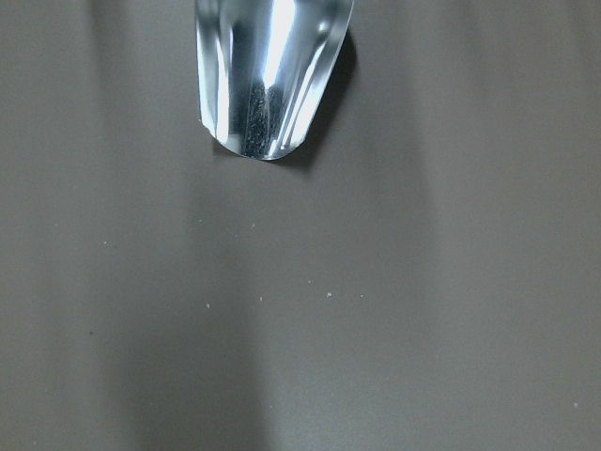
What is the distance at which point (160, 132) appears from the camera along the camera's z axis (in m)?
0.299

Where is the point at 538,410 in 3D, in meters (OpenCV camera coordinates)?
(0.158, 0.124, 0.288)

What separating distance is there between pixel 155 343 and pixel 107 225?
87mm

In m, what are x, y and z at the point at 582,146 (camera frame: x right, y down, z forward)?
(0.191, -0.053, 0.295)

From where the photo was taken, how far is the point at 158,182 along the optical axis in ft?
0.976

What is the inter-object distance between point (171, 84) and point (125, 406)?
8.72 inches

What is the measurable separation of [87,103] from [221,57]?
10.2 centimetres

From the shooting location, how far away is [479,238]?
0.962 feet

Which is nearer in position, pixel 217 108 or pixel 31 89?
pixel 217 108

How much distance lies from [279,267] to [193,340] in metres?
0.076

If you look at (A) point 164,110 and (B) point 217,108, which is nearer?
(B) point 217,108

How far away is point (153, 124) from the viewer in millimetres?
299

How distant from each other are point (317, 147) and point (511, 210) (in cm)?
13.8

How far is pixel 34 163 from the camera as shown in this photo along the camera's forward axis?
0.981 feet

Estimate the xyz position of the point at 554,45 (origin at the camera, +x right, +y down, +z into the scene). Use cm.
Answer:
(17.4, -12.3, 29.8)

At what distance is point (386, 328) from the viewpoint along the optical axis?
0.957ft

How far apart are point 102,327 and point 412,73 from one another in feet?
0.896

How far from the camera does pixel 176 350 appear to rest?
0.293 metres

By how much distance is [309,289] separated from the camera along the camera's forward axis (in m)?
0.294

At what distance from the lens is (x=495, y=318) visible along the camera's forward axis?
0.291 meters
